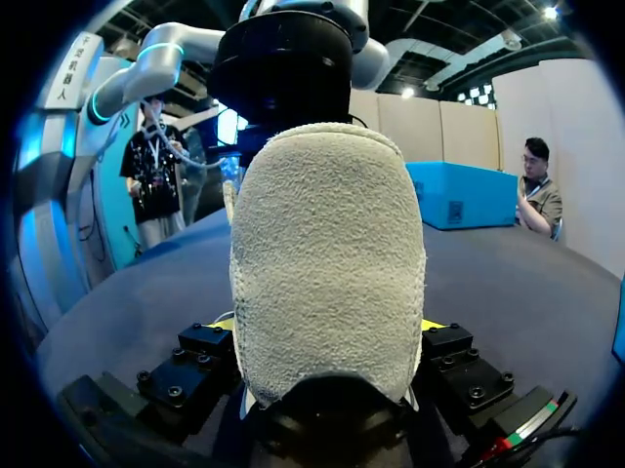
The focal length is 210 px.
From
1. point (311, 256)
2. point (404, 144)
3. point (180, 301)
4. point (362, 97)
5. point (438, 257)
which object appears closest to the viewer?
point (311, 256)

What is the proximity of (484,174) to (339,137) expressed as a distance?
18.48 inches

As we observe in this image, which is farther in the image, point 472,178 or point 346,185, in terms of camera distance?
point 472,178

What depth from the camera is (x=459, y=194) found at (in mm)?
359

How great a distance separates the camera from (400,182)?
2.63 inches

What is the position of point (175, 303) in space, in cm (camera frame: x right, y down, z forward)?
(-16.3, 6.9, 17.0)

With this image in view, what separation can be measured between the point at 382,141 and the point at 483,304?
18.3cm

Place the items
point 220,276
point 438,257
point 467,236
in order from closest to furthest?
1. point 220,276
2. point 438,257
3. point 467,236

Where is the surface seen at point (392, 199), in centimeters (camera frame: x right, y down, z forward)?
(2.2, -1.3, 6.5)

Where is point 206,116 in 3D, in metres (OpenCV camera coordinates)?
(-1.444, -1.490, 1.839)

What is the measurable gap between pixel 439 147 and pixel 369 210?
263.9cm

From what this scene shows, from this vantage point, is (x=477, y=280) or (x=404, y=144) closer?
(x=477, y=280)

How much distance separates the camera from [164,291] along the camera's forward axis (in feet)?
0.62

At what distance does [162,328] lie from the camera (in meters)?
0.13

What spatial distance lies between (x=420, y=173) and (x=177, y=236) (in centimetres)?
62.0

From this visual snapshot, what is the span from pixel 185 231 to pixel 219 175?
179.4 cm

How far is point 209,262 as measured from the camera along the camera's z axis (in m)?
0.28

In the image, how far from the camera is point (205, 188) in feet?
6.47

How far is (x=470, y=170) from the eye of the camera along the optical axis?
0.34 meters

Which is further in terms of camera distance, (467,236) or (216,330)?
(467,236)

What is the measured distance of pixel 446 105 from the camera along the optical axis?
1815 millimetres

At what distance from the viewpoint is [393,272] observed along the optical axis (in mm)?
62

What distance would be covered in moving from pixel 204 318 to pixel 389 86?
5.26 m
